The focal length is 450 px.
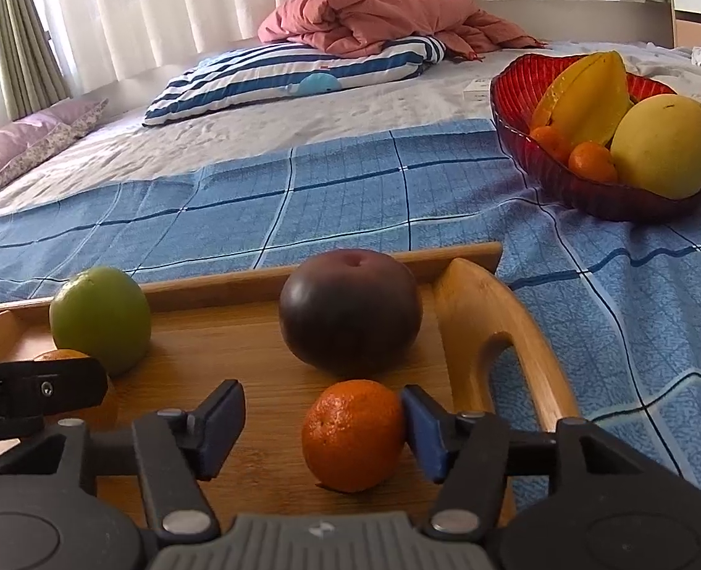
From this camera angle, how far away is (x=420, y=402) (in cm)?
12.2

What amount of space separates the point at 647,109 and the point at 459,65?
0.795m

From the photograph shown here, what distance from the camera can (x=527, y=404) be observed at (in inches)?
6.72

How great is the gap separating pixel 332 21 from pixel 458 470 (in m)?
1.024

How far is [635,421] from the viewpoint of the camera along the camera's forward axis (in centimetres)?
15.9

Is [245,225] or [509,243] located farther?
[245,225]

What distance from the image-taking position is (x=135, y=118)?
1.304 m

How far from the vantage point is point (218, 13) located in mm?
1335

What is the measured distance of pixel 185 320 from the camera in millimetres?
269

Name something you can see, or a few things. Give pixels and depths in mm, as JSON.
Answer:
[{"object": "small tangerine", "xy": [351, 434], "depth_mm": 144}]

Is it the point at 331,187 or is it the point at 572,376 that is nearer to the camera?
the point at 572,376

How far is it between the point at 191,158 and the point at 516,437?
0.682m

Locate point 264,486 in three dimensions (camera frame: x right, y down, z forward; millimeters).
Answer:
(-33, 79, 167)

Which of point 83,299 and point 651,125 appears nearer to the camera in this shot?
point 83,299

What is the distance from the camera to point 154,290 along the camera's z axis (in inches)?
10.89

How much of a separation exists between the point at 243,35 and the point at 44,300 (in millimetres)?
1371

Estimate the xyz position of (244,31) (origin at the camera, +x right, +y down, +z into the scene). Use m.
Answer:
(-0.346, -0.852, 1.352)

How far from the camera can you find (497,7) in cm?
128.5
